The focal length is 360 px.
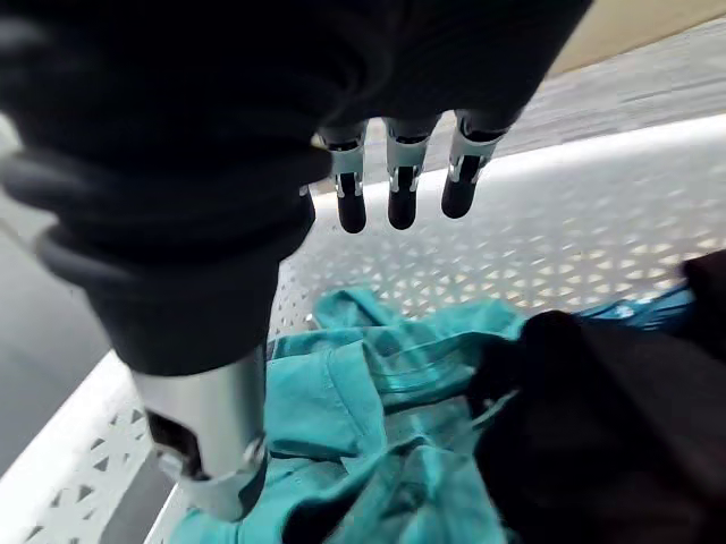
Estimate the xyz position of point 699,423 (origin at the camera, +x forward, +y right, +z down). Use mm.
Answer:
(122, 122, 46)

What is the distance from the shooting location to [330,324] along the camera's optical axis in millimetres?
258

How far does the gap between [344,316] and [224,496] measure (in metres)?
0.17

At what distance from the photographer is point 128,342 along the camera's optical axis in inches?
2.65

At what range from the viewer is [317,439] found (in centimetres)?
18.2

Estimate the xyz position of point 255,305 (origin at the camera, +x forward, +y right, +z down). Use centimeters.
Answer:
(7.0, -1.8, 0.3)

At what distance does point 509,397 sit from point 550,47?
144mm

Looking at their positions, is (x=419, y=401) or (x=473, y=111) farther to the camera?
(x=419, y=401)

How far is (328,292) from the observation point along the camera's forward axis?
0.932 feet

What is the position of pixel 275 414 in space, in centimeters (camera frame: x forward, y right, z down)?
(19.5, -3.9, 6.8)

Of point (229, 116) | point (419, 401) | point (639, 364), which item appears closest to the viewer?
point (229, 116)

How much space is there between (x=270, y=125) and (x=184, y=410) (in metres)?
0.06

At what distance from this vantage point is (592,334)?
15.0 cm

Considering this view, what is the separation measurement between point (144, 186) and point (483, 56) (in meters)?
0.06

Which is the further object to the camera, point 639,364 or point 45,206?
point 639,364

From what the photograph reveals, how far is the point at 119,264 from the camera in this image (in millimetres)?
55

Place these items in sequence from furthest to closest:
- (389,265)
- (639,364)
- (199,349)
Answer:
(389,265)
(639,364)
(199,349)

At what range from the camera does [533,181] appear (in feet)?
0.82

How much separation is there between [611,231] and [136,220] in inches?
10.57

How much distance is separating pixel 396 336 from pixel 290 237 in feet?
0.55

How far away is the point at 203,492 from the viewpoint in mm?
91

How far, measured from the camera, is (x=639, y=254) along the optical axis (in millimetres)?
224

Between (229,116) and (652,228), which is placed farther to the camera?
(652,228)
